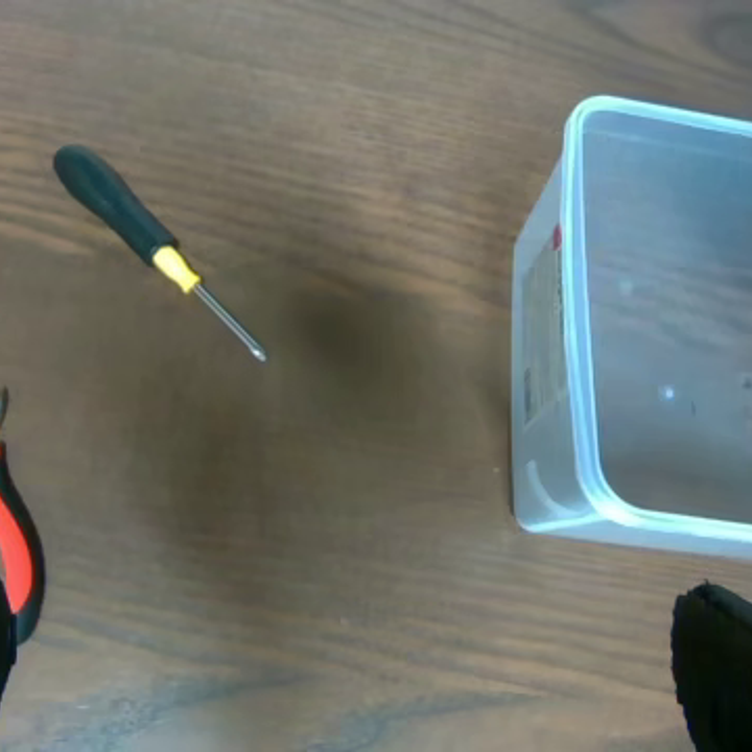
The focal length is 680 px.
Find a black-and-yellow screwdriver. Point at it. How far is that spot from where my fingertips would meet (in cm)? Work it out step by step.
Where the fingertips would meet: at (338, 617), depth ≈ 9.5 cm
Black-and-yellow screwdriver: at (97, 186), depth ≈ 34.3 cm
Ahead = object depth - fingertip depth = 34.3 - 9.5 = 24.8 cm
Right of the fingertips ≈ -12.5 cm
Down from the fingertips ≈ -13.0 cm
Total distance = √(ahead² + right² + down²) = √(24.8² + (-12.5)² + (-13.0)²) = 30.7 cm
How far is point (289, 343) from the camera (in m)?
0.34
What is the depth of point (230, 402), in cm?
32.0
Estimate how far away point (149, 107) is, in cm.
37.6
